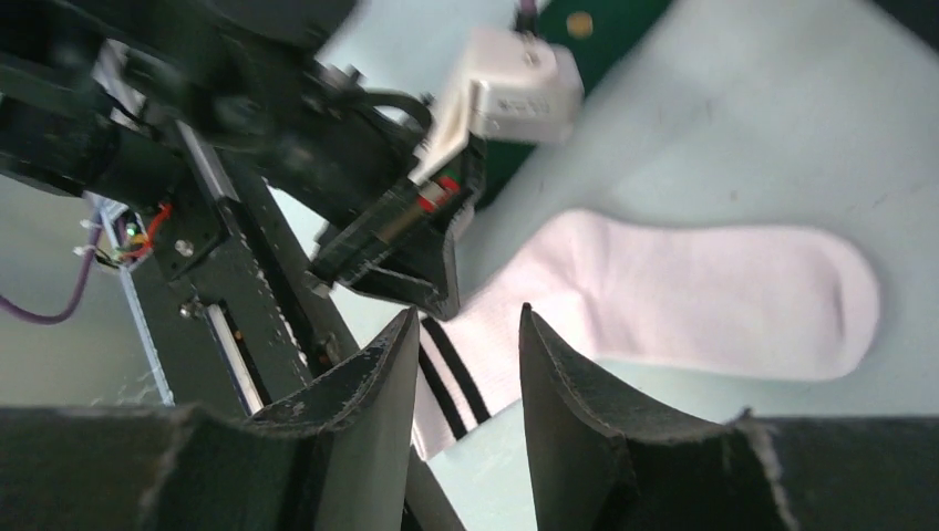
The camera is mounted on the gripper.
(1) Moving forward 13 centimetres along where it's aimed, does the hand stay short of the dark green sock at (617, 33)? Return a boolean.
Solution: true
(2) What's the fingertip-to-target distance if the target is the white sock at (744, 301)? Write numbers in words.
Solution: nineteen centimetres
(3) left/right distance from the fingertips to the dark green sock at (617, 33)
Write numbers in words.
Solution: ten centimetres right
